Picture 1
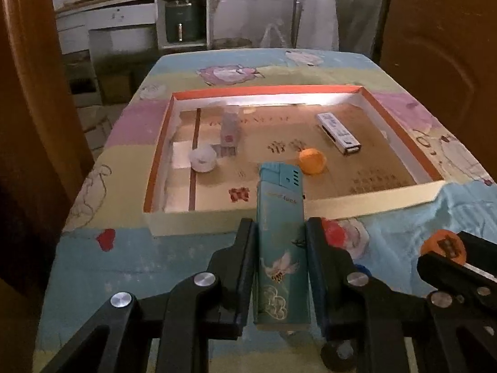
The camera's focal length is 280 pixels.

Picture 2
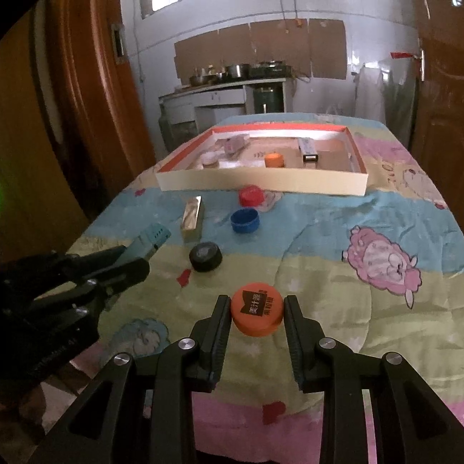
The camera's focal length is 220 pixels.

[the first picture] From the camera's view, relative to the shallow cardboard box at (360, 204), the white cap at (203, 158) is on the left.
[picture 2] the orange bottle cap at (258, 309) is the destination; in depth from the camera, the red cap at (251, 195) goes closer
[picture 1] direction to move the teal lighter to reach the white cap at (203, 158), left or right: left
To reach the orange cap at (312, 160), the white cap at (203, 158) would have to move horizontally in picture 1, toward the right.
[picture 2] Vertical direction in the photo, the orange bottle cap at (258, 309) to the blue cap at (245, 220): up.
